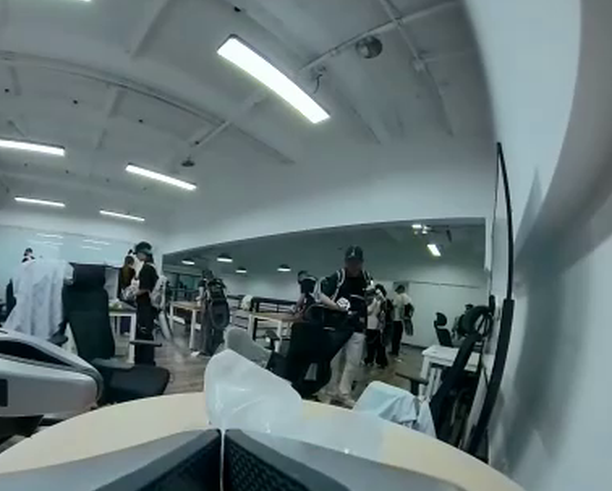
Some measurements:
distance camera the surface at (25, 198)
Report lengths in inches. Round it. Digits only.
137
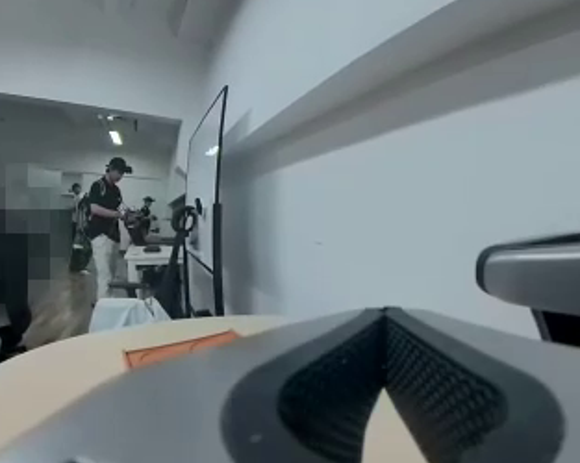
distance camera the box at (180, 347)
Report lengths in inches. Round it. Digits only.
24
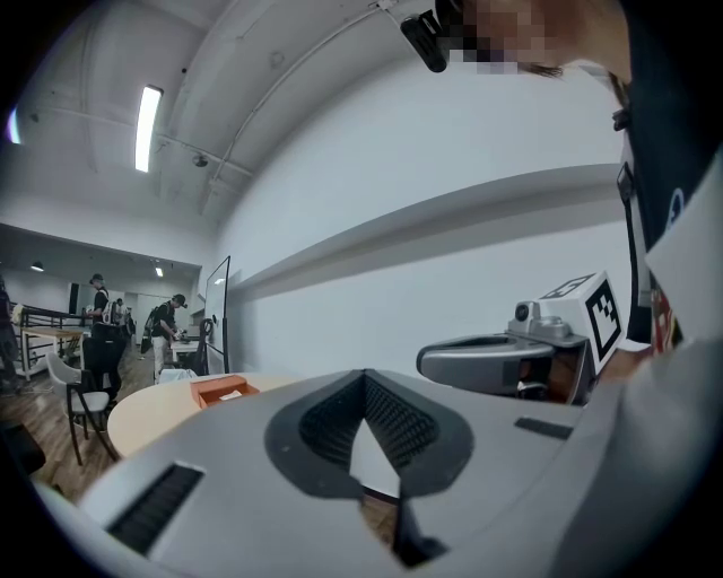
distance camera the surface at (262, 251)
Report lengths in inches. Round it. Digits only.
47
